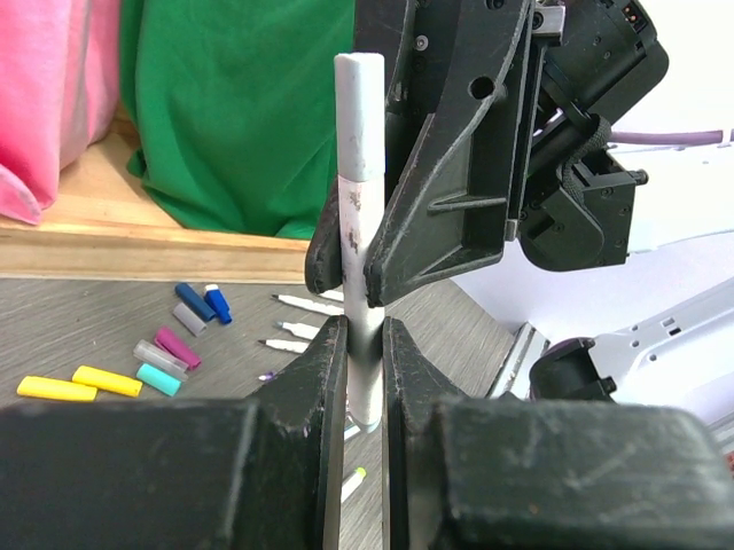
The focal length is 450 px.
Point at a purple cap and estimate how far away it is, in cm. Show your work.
Location: (166, 340)
Endpoints: (158, 331), (195, 368)
Size in the image = √((195 − 158)² + (368 − 331)²) = 52 px
Physical size ≈ 4.2 cm
Distance = focal length × physical size ÷ size in the image = 450 × 4.2 ÷ 52 = 36.3 cm
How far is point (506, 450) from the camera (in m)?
0.033
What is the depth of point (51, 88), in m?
0.270
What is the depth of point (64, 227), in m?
0.320
